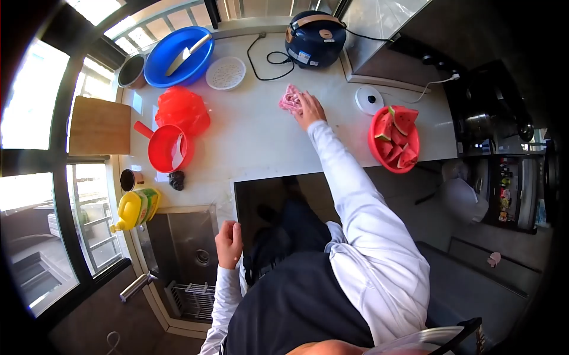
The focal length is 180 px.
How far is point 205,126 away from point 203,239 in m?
0.654

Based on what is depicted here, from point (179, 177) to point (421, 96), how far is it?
124.3cm

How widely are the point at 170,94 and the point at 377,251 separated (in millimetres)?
691

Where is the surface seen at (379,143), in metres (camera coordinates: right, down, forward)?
(0.395, -0.152, 0.637)

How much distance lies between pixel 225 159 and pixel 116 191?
0.596 m

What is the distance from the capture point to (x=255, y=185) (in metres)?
1.511

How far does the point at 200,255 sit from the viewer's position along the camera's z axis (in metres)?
0.935

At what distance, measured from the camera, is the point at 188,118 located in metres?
0.559

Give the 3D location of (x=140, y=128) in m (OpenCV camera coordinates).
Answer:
(-0.530, -0.203, 0.524)

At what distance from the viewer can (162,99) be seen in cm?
46.2

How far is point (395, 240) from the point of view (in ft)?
0.809

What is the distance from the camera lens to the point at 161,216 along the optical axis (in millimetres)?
837

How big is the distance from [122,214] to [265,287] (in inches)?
20.02

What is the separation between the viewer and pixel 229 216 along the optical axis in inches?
27.04

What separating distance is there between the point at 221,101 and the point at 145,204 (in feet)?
1.706

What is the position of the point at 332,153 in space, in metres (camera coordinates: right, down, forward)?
(0.142, -0.076, 0.474)

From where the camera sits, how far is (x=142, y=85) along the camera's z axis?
2.101ft

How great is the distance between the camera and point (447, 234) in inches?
55.63
